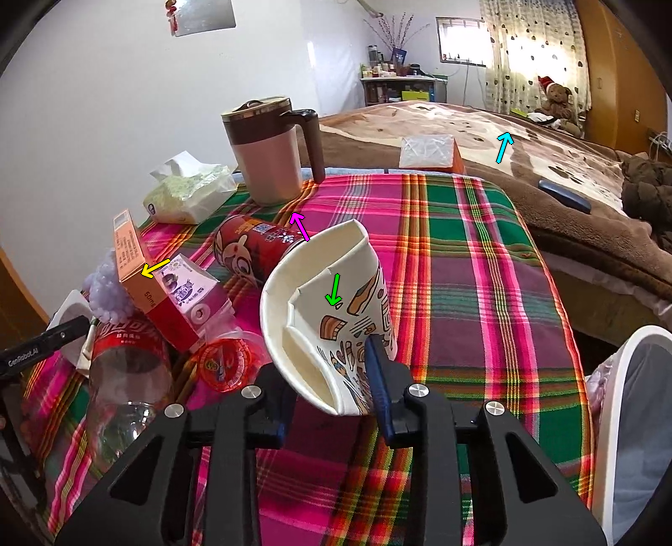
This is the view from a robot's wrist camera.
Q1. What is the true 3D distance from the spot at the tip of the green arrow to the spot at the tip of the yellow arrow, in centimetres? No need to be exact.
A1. 8

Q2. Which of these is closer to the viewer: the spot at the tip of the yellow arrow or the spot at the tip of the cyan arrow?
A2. spot at the tip of the yellow arrow

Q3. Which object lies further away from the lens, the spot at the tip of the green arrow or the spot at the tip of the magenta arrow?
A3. spot at the tip of the magenta arrow

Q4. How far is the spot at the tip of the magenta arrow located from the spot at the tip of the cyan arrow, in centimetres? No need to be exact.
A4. 106

